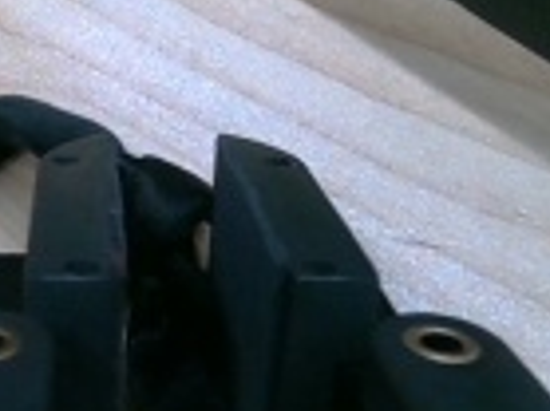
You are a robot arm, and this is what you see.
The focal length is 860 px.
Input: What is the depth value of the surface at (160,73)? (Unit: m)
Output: 0.126
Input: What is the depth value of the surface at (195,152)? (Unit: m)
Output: 0.121
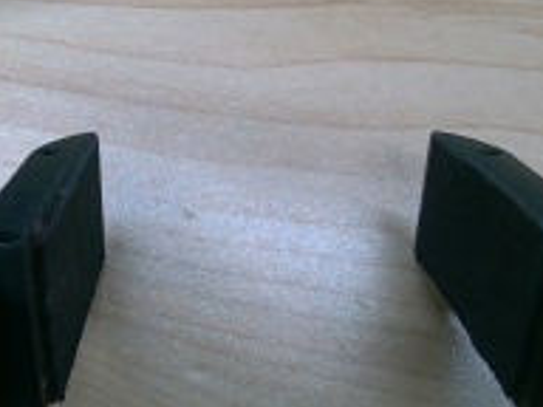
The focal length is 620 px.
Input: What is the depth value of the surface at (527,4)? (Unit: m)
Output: 0.141
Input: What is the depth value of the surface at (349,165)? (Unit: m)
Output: 0.120
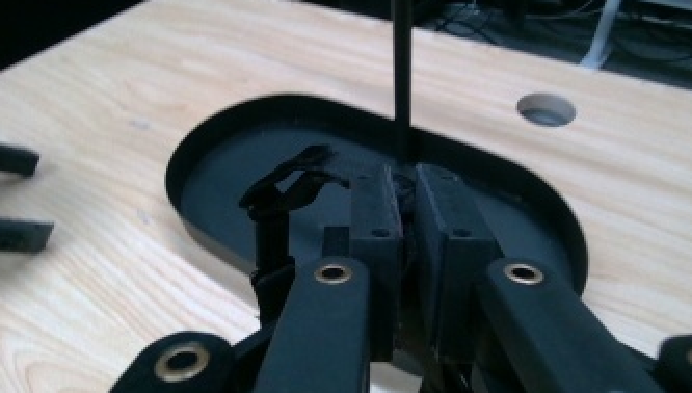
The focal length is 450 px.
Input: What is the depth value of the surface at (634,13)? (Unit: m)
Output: 1.663
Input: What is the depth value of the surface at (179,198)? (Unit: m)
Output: 0.345
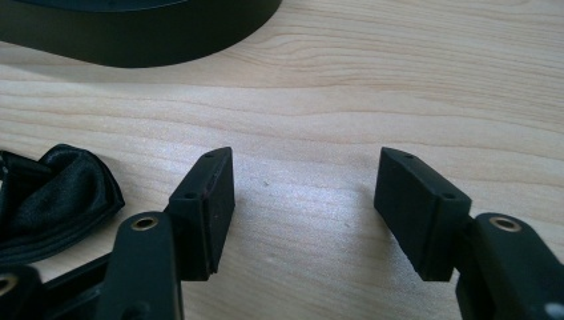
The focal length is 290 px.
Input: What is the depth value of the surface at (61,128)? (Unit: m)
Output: 0.127
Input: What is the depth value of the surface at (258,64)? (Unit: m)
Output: 0.145
